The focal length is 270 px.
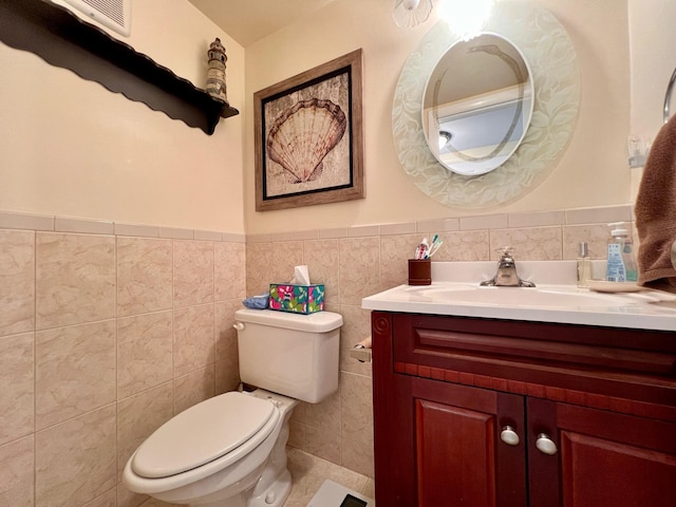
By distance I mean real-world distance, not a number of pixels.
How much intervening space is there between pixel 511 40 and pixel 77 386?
1.88m

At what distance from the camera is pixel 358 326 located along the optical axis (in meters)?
1.17

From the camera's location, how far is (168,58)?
3.87ft

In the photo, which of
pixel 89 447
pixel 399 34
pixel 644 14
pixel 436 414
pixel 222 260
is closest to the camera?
pixel 436 414

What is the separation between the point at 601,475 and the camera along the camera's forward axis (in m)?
0.46

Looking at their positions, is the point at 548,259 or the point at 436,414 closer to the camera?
the point at 436,414

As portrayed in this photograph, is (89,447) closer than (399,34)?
Yes

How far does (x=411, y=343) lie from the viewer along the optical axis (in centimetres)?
63

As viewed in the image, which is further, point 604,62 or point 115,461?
point 115,461

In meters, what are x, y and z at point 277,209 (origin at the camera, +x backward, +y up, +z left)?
(-1.41, 0.23, 0.32)

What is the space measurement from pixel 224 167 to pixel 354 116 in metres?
0.73

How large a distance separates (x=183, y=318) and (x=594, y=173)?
1622 millimetres

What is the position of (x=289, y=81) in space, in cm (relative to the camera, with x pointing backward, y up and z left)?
(-136, 87, 24)

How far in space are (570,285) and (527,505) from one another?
2.05 ft

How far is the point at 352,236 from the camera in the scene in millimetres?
1195

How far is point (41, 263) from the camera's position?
83 centimetres

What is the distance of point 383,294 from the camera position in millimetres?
769

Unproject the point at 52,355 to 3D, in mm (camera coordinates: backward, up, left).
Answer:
(-843, -322, 902)

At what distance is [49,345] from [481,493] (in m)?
1.25

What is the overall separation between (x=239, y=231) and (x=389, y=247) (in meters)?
0.86

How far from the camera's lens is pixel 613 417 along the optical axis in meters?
0.46

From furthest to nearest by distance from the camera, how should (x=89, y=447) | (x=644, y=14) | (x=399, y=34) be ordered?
(x=399, y=34) > (x=89, y=447) > (x=644, y=14)

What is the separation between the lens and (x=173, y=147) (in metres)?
1.18
